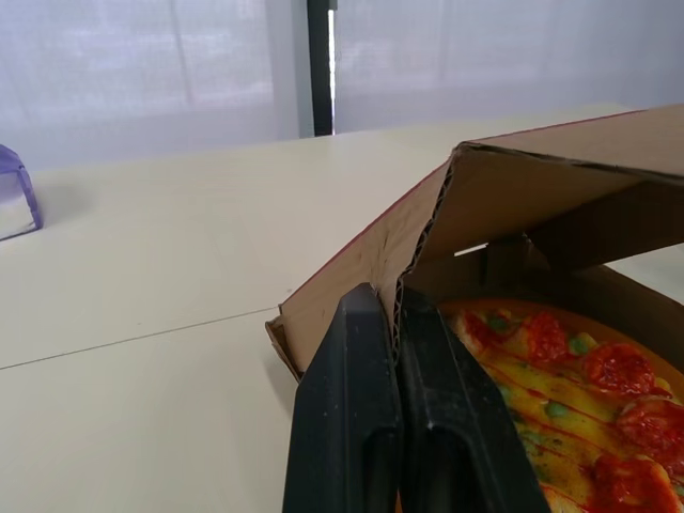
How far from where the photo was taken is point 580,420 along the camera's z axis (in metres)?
0.202

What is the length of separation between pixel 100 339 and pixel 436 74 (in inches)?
31.72

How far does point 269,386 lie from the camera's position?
0.825 feet

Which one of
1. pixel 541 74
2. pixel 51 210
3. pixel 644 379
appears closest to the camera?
pixel 644 379

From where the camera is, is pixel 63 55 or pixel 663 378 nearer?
pixel 663 378

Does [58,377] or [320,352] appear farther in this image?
[58,377]

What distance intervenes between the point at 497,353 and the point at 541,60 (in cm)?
88.4

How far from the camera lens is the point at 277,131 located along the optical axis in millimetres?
839

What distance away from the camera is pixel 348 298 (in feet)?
0.270

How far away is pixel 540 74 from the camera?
3.018ft

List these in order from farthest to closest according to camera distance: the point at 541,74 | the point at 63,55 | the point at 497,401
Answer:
the point at 541,74, the point at 63,55, the point at 497,401

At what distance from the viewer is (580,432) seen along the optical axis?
0.645 feet

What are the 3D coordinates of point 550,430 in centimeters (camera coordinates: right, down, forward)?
(9.9, 8.3, 19.9)

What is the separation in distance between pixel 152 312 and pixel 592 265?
302 mm

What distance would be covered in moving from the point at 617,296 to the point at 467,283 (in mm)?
87

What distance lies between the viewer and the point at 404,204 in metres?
0.090

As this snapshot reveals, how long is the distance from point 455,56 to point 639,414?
0.820m

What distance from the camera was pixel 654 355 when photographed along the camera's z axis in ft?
0.731

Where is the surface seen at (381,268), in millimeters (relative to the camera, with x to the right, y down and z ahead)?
(8, 3, 95)

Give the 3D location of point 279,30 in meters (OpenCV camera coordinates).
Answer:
(-0.116, -0.408, 0.754)

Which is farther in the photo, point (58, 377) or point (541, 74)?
point (541, 74)

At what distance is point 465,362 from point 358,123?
86.0cm

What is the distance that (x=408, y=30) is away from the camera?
2.640ft
